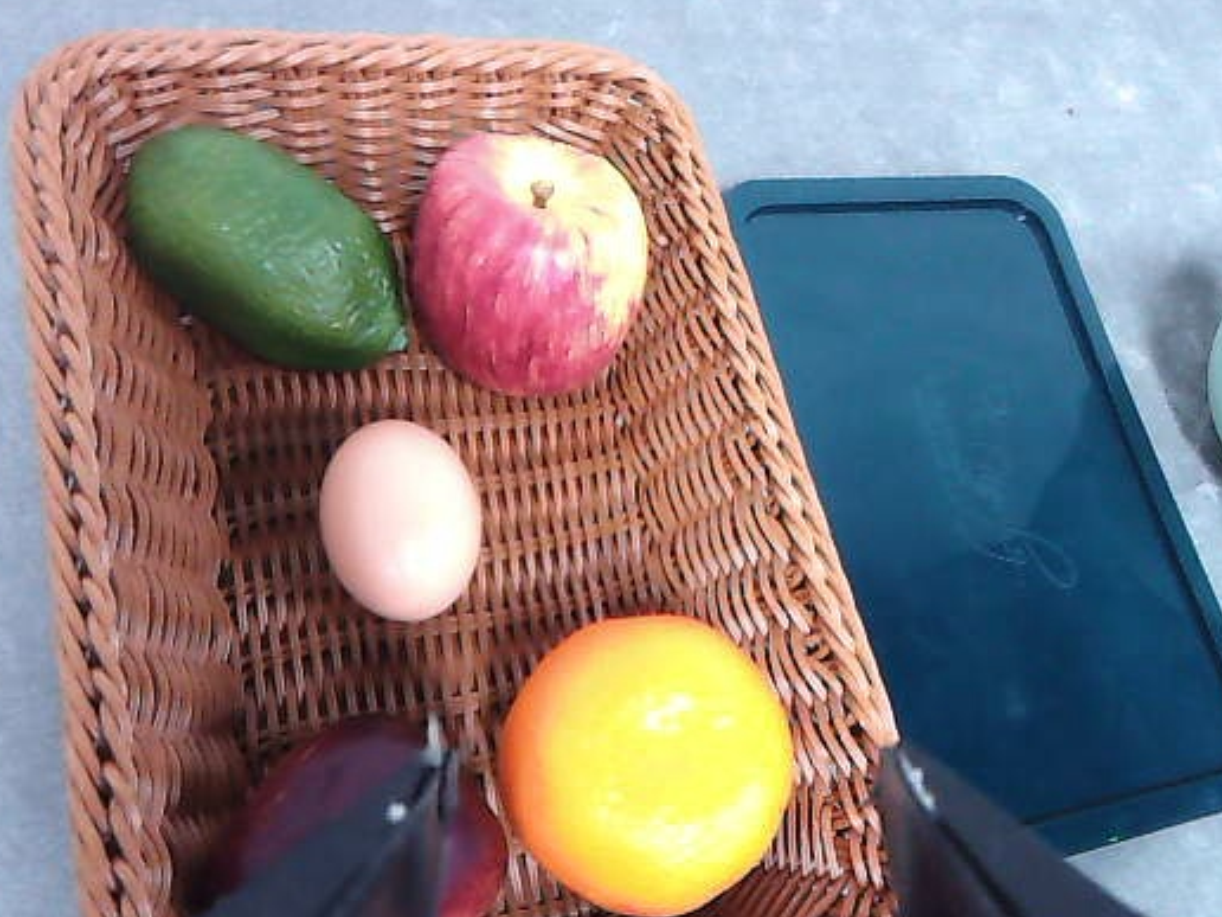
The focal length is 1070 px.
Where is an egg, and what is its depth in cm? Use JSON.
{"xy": [401, 522], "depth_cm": 28.9}
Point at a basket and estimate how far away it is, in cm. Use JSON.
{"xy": [650, 491], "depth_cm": 35.4}
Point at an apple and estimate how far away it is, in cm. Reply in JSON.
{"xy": [529, 273], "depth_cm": 29.9}
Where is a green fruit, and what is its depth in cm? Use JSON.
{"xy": [245, 231], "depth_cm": 29.3}
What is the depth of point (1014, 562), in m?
0.41
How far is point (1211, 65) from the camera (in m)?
0.56
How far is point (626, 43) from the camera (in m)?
0.45
